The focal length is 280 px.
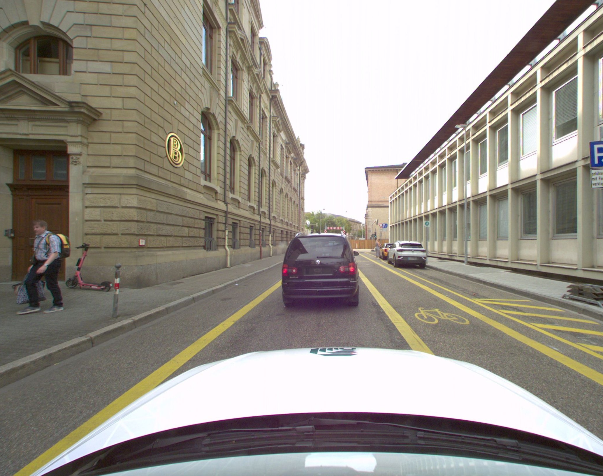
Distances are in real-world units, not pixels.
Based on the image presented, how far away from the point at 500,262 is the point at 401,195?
23.6 meters

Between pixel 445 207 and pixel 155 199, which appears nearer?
pixel 155 199

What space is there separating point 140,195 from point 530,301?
1153 centimetres

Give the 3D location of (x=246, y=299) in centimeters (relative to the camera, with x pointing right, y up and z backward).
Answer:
(-149, -166, -796)

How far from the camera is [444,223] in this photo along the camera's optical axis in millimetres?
21893

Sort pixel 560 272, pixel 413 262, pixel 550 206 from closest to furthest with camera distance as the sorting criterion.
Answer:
pixel 560 272 < pixel 550 206 < pixel 413 262

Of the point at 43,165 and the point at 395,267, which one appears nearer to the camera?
the point at 43,165

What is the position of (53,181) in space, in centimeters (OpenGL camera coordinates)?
(-753, 171, -949)

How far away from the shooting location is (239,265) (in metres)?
16.9

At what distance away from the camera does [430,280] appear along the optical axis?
10912 mm

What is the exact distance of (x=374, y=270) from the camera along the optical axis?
14656 mm

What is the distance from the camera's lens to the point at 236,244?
1808 cm

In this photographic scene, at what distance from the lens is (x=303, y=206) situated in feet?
173

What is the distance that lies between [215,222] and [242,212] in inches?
142

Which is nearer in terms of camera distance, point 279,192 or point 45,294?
point 45,294

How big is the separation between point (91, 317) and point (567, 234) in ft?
47.5

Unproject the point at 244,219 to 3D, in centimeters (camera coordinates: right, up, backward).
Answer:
(-365, 118, -1908)

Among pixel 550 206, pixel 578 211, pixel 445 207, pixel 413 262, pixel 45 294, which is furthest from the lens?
pixel 445 207

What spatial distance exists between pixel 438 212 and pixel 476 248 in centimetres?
653

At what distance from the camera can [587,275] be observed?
27.8 feet

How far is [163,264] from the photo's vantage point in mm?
10002

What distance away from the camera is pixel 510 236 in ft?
41.2

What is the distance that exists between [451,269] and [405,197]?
21483mm
